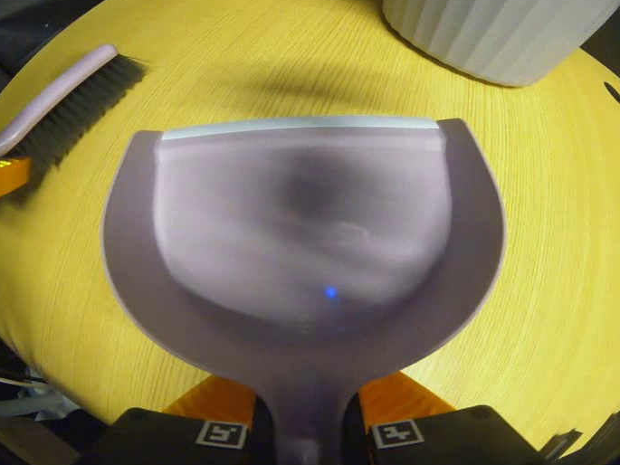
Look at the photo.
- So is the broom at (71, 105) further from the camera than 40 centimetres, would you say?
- Nope
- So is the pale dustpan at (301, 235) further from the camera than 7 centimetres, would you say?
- Yep
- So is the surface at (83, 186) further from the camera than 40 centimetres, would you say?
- Nope
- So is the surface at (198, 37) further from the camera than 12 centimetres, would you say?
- Yep
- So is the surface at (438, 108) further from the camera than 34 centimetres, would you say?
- Nope
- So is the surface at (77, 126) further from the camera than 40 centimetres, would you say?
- Nope
